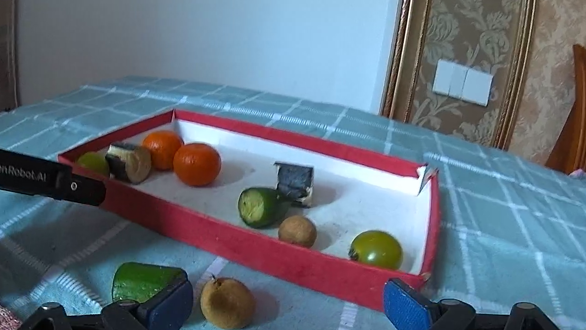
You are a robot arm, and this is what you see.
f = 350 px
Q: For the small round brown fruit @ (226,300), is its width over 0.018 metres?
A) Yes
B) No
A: A) Yes
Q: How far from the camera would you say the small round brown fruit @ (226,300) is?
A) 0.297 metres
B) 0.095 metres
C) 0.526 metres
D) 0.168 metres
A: D) 0.168 metres
